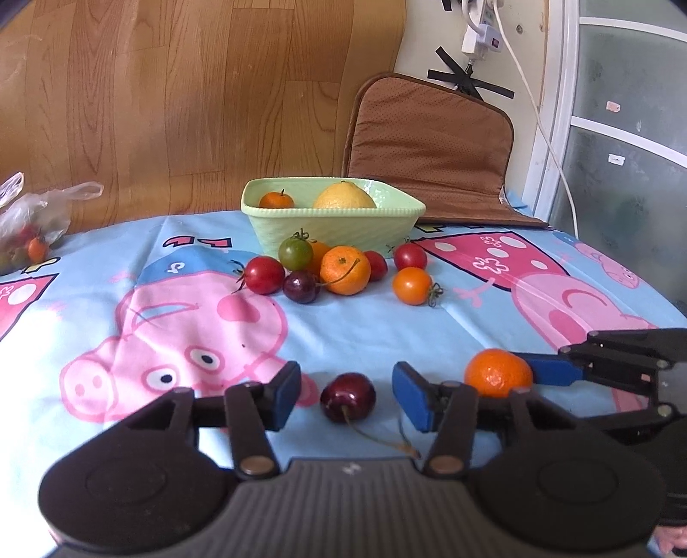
<question>How far does the surface at (488, 162) lie from the point of view of this shot?</question>
<answer>57.8 centimetres</answer>
<question>Measure the surface at (519, 251) to the blue cartoon-print tablecloth at (378, 326), straight line.</question>
<answer>26.6 centimetres</answer>
<question>The blue cartoon-print tablecloth at (378, 326) or the surface at (581, 127): which one is nearer the camera?</question>
<answer>the blue cartoon-print tablecloth at (378, 326)</answer>
